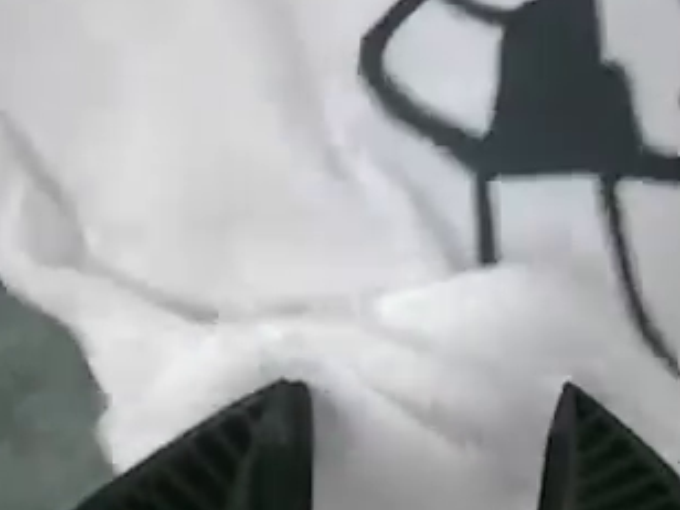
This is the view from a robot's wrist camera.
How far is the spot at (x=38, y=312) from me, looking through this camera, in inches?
5.2in
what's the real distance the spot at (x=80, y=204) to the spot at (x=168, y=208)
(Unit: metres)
0.012m
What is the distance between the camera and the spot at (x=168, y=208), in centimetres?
13.0cm
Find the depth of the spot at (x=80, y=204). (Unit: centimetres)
13.1cm
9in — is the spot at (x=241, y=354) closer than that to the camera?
yes
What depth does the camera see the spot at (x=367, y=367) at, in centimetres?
13.3cm
